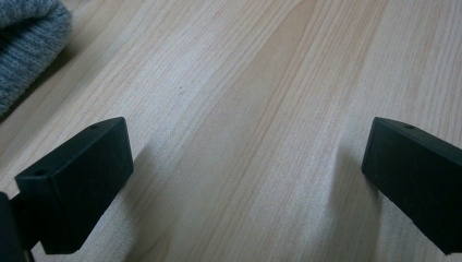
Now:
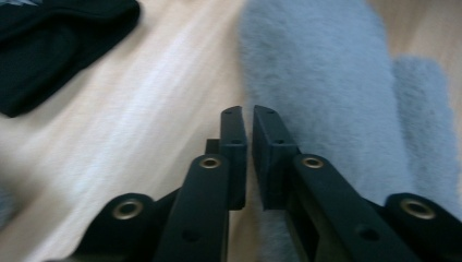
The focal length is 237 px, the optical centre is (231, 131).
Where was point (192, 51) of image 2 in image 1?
out of view
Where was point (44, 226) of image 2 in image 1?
[96, 63]
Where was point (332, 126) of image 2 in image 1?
out of view
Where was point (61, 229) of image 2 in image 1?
[111, 65]
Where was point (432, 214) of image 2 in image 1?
on the gripper
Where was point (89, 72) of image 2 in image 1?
out of view
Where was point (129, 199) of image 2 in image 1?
on the gripper
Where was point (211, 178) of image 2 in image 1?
on the gripper
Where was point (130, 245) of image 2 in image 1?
on the gripper
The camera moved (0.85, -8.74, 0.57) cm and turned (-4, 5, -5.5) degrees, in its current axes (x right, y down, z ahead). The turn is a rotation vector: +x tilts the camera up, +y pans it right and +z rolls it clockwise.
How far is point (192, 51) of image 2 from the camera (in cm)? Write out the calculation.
In image 1: out of view, so can't triangulate
Depth ≈ 13.6 cm
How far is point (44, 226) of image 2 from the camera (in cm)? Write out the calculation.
In image 1: (96, 63)
Lens distortion: small
Corrected for the turn = (96, 63) rotated by (4, -5, 5.5) degrees = (72, 25)
Shift in y = 25 - 226 = -201 px
Pixels from centre = 25 - 131 = -106 px
Depth = (focal length * move down - pixels from centre * move ahead) / shift = (237 * (-8.74) - (-106) * 0.57) / (-201) = (-2071.38 - (-60.42)) / (-201) = -2010.96 / (-201) = 10.0 cm
